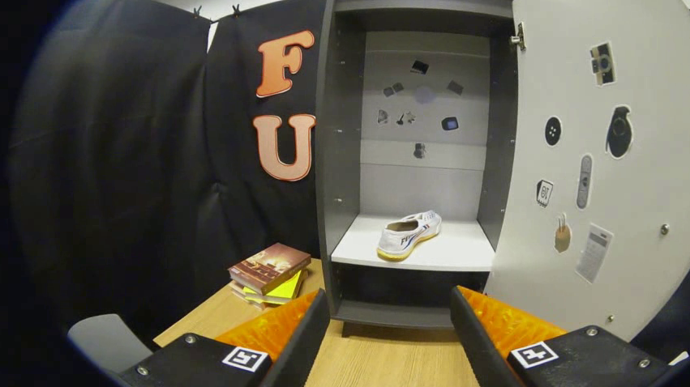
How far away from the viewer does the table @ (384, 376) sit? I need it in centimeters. About 47.1 centimeters.
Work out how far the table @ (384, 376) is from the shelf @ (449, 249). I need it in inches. About 15.2 inches.
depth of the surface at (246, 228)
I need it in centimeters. About 113.3 centimeters.
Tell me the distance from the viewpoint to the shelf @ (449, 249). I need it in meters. About 0.525 meters.
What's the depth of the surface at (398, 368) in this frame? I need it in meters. About 0.493 meters.
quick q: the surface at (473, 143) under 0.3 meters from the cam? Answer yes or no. No.
